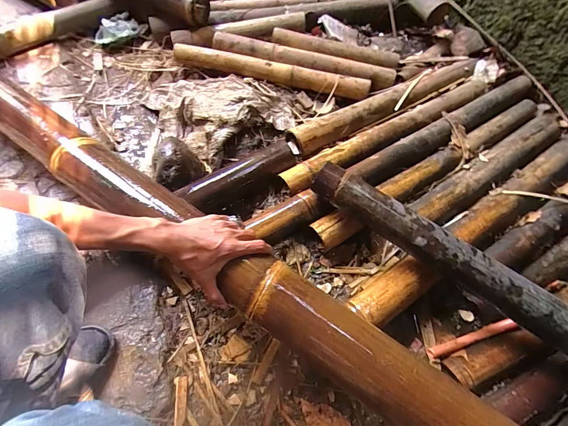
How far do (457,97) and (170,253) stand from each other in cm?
85.5

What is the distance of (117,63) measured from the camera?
96.8 cm

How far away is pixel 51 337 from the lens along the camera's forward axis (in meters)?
0.241

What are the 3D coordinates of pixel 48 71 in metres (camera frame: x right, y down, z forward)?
(-0.699, -0.421, 0.903)

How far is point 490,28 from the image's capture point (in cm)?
93.0

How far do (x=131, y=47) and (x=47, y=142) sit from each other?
598 mm

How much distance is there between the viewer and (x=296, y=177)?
2.245ft

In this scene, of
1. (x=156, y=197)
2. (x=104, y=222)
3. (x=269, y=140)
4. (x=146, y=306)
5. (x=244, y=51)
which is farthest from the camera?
(x=244, y=51)

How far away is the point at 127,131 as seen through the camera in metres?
0.848

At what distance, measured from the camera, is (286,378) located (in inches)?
22.33

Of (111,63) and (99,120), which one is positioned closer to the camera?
(99,120)

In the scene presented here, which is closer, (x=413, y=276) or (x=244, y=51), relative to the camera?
(x=413, y=276)

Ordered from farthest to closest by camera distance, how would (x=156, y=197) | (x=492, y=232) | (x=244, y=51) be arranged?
1. (x=244, y=51)
2. (x=492, y=232)
3. (x=156, y=197)

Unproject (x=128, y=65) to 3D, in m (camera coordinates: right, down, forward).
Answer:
(-0.495, -0.471, 0.965)

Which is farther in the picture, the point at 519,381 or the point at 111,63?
the point at 111,63

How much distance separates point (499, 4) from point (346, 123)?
621 millimetres

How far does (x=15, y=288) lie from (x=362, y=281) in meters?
0.564

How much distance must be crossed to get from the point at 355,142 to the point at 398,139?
11.2 centimetres

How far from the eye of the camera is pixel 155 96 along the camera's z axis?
0.881 m

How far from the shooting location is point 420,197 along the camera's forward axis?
70.6 centimetres

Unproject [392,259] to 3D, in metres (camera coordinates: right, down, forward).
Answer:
(0.236, 0.102, 0.662)

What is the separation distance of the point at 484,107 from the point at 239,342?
83.7 cm

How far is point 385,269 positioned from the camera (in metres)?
0.646
